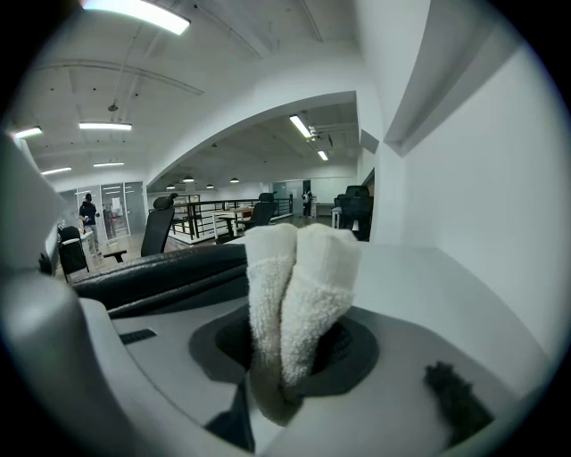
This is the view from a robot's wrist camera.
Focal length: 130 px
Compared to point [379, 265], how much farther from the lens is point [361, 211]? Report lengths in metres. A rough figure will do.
Around 1.4m deeper.
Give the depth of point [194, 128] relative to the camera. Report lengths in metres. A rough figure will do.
Roughly 2.1m from the viewpoint.
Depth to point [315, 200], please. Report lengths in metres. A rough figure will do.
5.2m, roughly.
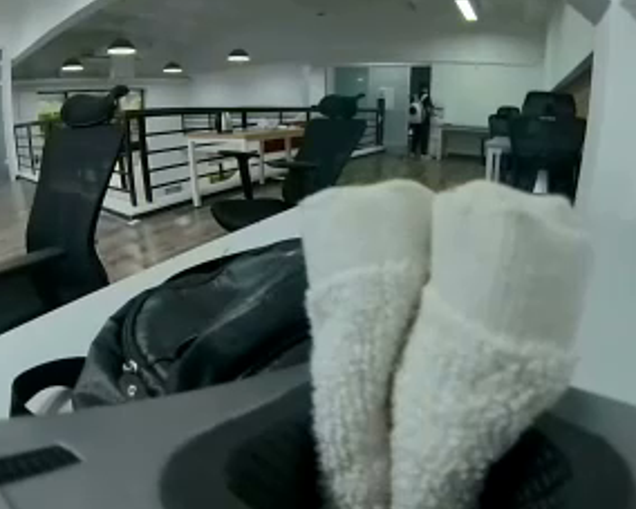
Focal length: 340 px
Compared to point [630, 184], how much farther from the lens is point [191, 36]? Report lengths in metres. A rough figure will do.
Around 4.5m deeper.
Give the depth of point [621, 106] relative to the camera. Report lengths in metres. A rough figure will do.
Roughly 0.9m from the viewpoint.
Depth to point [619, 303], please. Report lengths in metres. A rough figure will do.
0.3m, roughly.
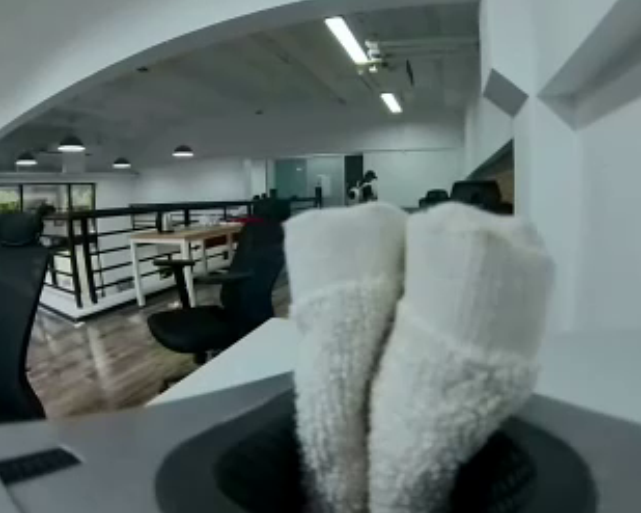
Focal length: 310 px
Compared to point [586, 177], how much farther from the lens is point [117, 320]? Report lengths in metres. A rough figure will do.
Around 2.0m deeper.
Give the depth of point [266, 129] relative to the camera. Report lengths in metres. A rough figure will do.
Roughly 5.2m from the viewpoint.
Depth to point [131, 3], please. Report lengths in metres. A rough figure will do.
1.9m, roughly.
